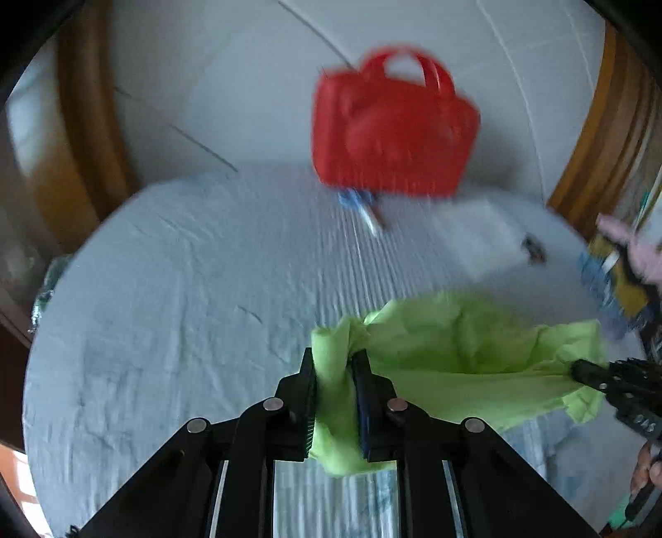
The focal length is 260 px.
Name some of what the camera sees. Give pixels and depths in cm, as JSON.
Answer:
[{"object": "red case", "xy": [395, 126], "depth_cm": 38.5}]

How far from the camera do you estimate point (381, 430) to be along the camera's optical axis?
0.07m

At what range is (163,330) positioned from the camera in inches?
10.83

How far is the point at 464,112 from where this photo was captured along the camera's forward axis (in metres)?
0.36

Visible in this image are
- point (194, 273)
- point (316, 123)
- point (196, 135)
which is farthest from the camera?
point (196, 135)

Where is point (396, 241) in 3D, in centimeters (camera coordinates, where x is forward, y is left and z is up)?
(40.2, -10.0, 7.0)

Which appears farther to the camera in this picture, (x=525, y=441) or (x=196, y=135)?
(x=196, y=135)

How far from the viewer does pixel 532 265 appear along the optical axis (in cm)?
40.7

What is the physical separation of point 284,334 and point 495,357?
0.780 feet

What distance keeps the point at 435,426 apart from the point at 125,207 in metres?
0.68

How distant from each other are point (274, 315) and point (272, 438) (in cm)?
24.6

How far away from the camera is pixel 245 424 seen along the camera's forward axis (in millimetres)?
64

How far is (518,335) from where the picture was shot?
0.24 metres

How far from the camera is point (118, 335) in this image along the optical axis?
25.8 centimetres

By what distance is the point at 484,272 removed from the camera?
379 millimetres

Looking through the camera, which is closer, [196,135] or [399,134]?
[399,134]

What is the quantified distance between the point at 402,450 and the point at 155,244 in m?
0.47

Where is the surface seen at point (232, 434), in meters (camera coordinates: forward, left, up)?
(0.065, 0.032, -0.047)
